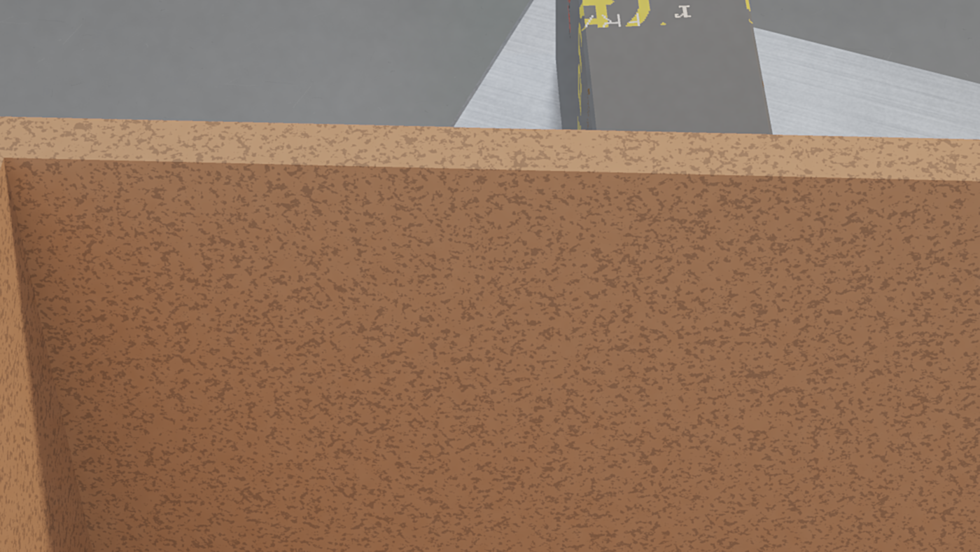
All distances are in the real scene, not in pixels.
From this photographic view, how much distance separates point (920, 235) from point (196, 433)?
134mm

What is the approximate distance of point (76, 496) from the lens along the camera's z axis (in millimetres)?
440

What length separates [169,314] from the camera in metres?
0.406

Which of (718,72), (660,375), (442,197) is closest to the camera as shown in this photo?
(442,197)

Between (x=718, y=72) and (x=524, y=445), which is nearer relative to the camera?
(x=524, y=445)

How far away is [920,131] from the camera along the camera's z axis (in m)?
0.631

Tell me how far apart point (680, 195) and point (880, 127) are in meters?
0.265

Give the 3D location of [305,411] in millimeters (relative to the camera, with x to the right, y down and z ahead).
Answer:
(-33, 24, 422)

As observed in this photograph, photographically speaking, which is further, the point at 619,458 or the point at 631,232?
the point at 619,458

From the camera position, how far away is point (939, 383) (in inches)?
16.06

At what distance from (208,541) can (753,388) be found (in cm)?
11.0

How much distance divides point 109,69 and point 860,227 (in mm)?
1500

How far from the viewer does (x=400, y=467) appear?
0.432 metres

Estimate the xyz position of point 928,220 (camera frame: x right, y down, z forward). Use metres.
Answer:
(0.070, -0.009, 0.380)

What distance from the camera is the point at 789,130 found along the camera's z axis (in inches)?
24.90

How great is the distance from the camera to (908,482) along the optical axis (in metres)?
0.427

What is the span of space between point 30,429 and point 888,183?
0.149 metres

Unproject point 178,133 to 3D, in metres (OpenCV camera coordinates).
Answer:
(-0.050, -0.023, 0.385)

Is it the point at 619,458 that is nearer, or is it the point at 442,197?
the point at 442,197

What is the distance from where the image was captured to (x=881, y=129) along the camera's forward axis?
24.88 inches

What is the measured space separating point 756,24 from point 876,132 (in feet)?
4.064

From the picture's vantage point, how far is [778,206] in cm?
38.0

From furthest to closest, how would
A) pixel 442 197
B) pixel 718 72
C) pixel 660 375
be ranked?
pixel 718 72
pixel 660 375
pixel 442 197
